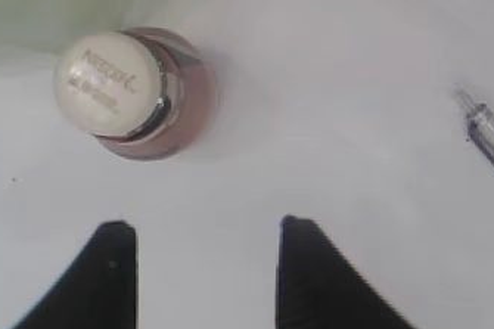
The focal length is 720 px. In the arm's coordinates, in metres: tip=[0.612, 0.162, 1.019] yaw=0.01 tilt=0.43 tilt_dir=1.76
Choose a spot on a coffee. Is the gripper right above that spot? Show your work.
Coffee: at (121, 89)
Where the gripper would land: (239, 170)
Offset right in the image ≈ -0.032 m
Offset up in the image ≈ 0.034 m
Image right, in the arm's axes = (cos(yaw), sin(yaw)) = (cos(0.01), sin(0.01)) = (1.000, 0.010)
Image up, in the arm's axes = (-sin(yaw), cos(yaw)) = (-0.010, 1.000)
Move = offset right * image right + offset up * image up = -0.032 * (1.000, 0.010) + 0.034 * (-0.010, 1.000) = (-0.032, 0.034) m
Target = tip + move = (0.612, 0.162) + (-0.032, 0.034) = (0.580, 0.196) m
Distance to move = sqrt((-0.032)^2 + 0.034^2) = 0.047 m
Lined up (within 0.02 m)? 0.047 >= 0.02, so no
